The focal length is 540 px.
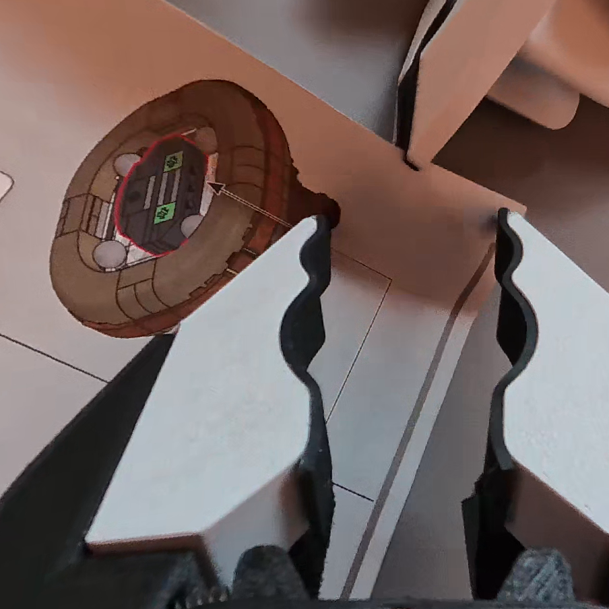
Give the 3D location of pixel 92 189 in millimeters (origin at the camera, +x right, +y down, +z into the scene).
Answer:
(-51, -30, 152)

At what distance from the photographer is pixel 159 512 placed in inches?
2.86

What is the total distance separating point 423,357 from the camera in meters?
0.152

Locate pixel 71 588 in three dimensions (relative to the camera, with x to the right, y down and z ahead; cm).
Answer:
(-2.3, 3.0, 6.7)

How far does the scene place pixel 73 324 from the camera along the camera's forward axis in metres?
0.143

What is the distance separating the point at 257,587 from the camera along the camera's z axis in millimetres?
62

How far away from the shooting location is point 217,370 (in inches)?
3.59

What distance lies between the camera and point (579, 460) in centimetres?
6.7

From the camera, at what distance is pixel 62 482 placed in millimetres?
79

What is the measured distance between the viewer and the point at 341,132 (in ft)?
0.541

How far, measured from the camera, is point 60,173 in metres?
0.152

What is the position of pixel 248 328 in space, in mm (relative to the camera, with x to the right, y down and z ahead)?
(-8, 4, 99)
